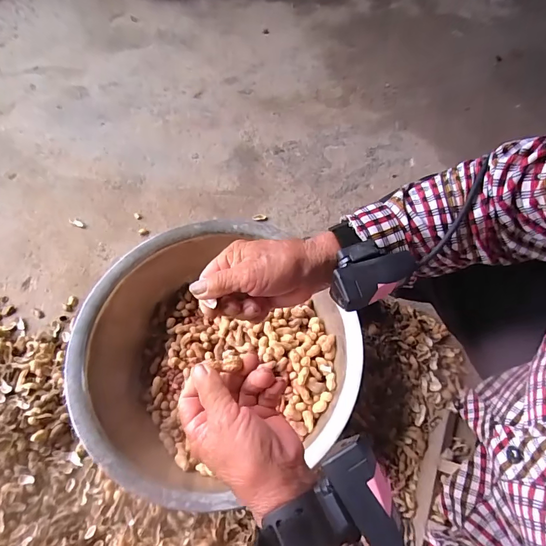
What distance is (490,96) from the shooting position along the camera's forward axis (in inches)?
38.55

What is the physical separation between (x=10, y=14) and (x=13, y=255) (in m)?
0.858

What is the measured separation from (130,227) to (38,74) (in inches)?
23.08

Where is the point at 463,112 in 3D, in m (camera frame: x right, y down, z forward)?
(0.492, -0.414, 0.971)

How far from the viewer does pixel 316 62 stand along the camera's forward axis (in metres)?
1.028

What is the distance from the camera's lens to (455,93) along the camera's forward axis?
98.8cm

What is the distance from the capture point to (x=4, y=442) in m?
0.604

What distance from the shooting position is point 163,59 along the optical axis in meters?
1.071

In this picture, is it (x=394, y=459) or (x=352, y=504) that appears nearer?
(x=352, y=504)

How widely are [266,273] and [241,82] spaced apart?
891 mm

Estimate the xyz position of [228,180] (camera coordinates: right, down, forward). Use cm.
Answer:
(-11.0, -22.7, 91.9)

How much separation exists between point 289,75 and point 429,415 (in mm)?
909

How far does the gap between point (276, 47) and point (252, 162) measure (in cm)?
38.2

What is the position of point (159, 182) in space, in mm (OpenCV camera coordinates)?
(-277, -222, 918)

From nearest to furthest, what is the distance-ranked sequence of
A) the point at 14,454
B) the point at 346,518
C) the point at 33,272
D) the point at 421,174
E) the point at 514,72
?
the point at 346,518, the point at 14,454, the point at 33,272, the point at 421,174, the point at 514,72

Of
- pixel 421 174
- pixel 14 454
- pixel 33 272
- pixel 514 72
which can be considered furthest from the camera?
pixel 514 72

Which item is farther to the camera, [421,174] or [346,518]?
[421,174]

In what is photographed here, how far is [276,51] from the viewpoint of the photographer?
3.449 ft

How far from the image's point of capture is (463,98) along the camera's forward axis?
3.227 feet

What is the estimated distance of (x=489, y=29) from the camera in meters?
1.013

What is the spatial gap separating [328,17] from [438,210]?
3.278ft

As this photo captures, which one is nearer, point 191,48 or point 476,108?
point 476,108

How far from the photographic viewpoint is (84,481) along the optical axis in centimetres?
62.1
